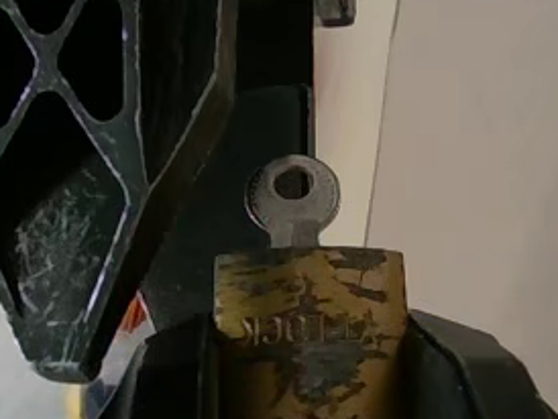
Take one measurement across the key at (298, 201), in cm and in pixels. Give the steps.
True size ≈ 1.2 cm
Endpoints: (247, 201), (339, 201)
Size in the image = 339 - 247 = 92 px
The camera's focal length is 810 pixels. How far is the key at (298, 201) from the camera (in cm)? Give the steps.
Distance from the camera = focal length * true size / size in the image = 810 * 1.2 / 92 = 10.6 cm
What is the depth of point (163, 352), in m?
0.08
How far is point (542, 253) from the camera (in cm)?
24.9
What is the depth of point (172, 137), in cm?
7.2
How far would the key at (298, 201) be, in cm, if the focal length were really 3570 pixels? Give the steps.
Distance from the camera = focal length * true size / size in the image = 3570 * 1.2 / 92 = 46.6 cm
